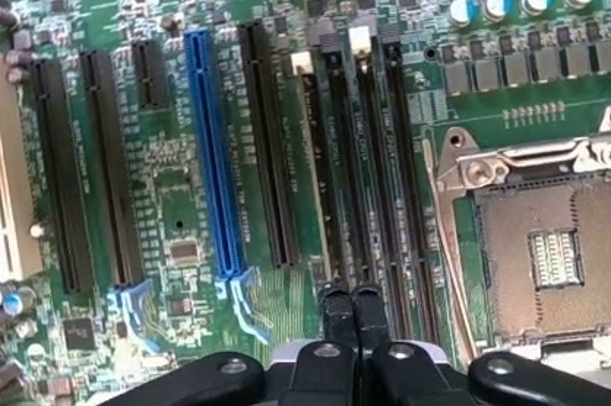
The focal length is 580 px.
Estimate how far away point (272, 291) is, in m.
0.216
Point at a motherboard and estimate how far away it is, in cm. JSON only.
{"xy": [412, 85], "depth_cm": 20.9}
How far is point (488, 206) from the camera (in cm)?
20.5
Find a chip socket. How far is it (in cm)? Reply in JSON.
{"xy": [551, 238], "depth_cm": 20.4}
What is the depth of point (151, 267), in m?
0.221
